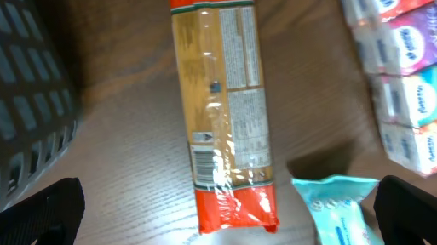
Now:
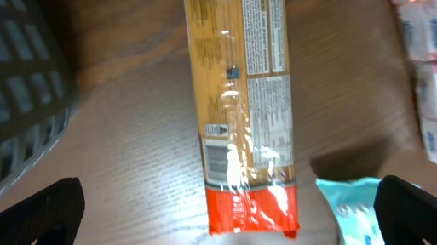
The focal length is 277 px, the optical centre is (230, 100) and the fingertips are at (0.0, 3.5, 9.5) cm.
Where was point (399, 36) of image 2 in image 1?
[355, 53]
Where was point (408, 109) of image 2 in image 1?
[368, 115]
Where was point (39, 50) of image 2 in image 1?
[42, 72]
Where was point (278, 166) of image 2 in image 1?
[257, 167]
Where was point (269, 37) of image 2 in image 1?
[245, 57]
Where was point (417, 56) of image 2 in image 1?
[371, 70]
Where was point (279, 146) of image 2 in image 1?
[257, 150]
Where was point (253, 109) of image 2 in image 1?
[233, 118]
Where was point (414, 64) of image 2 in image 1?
[369, 76]
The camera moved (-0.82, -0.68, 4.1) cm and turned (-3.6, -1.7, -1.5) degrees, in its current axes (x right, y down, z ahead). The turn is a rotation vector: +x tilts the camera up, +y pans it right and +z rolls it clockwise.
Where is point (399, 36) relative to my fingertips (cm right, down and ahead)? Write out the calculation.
In image 1: (355, 53)
Lens distortion: small
Corrected for the turn = (355, 53) rotated by (3.6, 1.7, 1.5) degrees = (368, 38)
Shift in x = 368 - 399 = -31 px
Pixels from centre = 368 - 230 = 138 px
Depth = (focal length · move right - pixels from centre · move ahead) / shift = (277 · (-0.82) - 138 · 4.1) / (-31) = (-227.14 - 565.8) / (-31) = -792.94 / (-31) = 25.6 cm
Right of the camera ≈ 15.9 cm
Down from the camera ≈ -6.0 cm
Offset = (right, down, depth) - fingertips = (15.9, -6.0, 25.6) - (0.0, 3.5, 9.5) = (15.9, -9.5, 16.1) cm
Between the fingers? no
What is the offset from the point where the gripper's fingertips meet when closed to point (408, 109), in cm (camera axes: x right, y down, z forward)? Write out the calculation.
In image 1: (368, 115)
Lens distortion: small
Corrected for the turn = (368, 115) rotated by (3.6, 1.7, 1.5) degrees = (378, 101)
Shift in x = 378 - 408 = -30 px
Pixels from centre = 378 - 230 = 148 px
Depth = (focal length · move right - pixels from centre · move ahead) / shift = (277 · (-0.82) - 148 · 4.1) / (-30) = (-227.14 - 606.8) / (-30) = -833.94 / (-30) = 27.8 cm
Right of the camera ≈ 18.1 cm
Down from the camera ≈ 0.9 cm
Offset = (right, down, depth) - fingertips = (18.1, 0.9, 27.8) - (0.0, 3.5, 9.5) = (18.1, -2.6, 18.3) cm
Between the fingers? no
